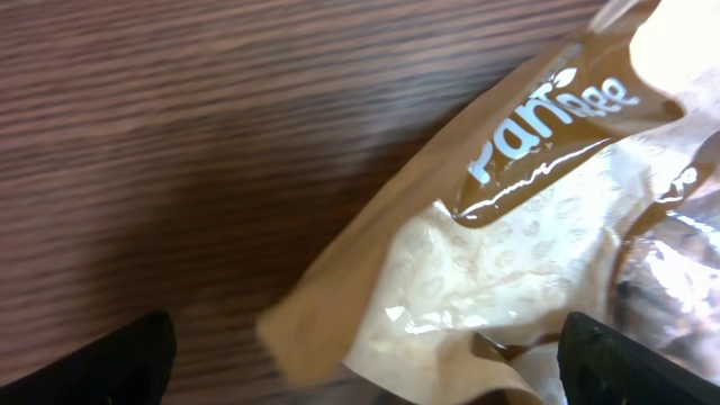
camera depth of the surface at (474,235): 10 centimeters
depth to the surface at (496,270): 11 centimeters
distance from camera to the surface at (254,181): 11 centimeters
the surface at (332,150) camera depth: 11 centimeters
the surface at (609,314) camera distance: 11 centimeters
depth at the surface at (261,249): 11 centimeters
